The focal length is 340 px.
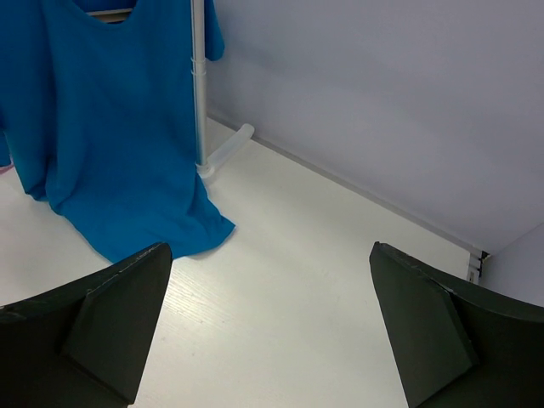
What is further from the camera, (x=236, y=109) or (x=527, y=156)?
(x=236, y=109)

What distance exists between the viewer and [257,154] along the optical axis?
0.80 meters

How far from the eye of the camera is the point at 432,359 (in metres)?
0.09

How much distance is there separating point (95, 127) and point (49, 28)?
0.17m

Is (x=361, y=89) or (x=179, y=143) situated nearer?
(x=361, y=89)

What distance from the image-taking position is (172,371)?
0.51 meters

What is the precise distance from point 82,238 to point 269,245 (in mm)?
347

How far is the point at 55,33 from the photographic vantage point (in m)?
0.43

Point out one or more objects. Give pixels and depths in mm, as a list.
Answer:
- t-shirt [111,127]: 601 mm

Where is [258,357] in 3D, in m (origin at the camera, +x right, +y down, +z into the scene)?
(-0.016, 0.250, 0.539)

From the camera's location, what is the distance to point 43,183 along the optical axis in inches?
23.98

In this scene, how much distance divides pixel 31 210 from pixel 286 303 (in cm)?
50.2

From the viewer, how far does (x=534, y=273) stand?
58.8 centimetres

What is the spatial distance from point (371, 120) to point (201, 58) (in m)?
0.36

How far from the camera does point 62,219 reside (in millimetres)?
617

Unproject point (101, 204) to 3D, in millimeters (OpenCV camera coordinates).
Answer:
(-312, 3, 620)

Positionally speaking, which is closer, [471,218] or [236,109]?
[471,218]

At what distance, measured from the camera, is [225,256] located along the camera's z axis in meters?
0.63
